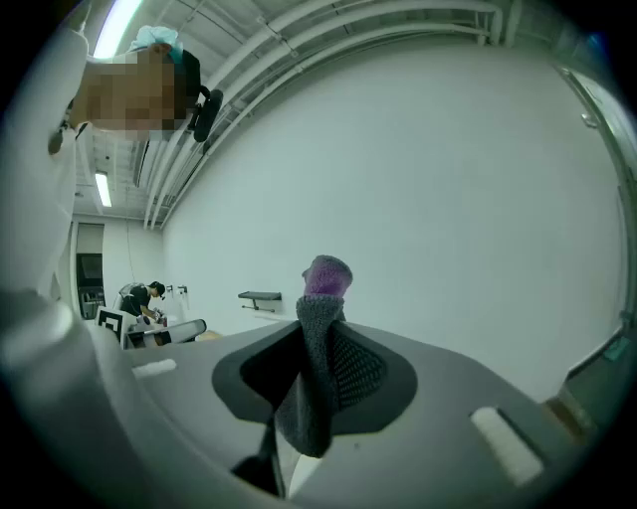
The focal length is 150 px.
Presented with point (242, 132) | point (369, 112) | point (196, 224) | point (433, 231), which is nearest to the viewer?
point (433, 231)

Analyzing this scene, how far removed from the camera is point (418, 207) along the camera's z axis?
0.521 metres

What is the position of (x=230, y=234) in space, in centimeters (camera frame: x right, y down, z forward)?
(-70.8, -11.1, 110.5)

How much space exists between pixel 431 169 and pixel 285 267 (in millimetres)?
853

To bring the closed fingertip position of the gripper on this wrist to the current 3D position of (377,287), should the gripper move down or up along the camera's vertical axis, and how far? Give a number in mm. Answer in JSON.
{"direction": "down", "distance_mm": 114}

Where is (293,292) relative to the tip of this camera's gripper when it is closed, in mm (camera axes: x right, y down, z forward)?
(-132, 193, 689)

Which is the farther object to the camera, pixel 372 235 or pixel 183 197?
pixel 183 197

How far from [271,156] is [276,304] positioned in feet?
3.215

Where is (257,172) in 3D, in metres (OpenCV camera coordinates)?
(-0.443, -0.548, 0.978)

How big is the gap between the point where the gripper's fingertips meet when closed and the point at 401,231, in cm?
57.3

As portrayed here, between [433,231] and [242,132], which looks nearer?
[433,231]

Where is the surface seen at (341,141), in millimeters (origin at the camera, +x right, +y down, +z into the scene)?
(121, -552, 679)

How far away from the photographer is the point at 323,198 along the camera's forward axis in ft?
2.365

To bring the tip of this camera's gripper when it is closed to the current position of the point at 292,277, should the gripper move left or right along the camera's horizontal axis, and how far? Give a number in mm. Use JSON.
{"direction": "left", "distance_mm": 137}

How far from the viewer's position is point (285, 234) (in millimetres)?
831

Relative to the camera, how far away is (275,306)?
85.9cm

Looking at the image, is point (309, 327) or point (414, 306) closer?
point (309, 327)

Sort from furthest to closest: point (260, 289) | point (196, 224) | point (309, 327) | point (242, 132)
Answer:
point (196, 224), point (242, 132), point (260, 289), point (309, 327)

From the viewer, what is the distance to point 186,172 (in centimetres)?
158.1

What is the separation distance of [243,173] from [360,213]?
100.6cm

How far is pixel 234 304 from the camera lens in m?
1.074

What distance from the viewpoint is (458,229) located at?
1.466ft

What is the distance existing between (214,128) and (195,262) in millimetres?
1526

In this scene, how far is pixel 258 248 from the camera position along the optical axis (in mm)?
936

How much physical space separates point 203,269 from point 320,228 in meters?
1.440

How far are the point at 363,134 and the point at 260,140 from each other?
0.829 metres

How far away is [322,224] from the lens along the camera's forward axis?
719mm
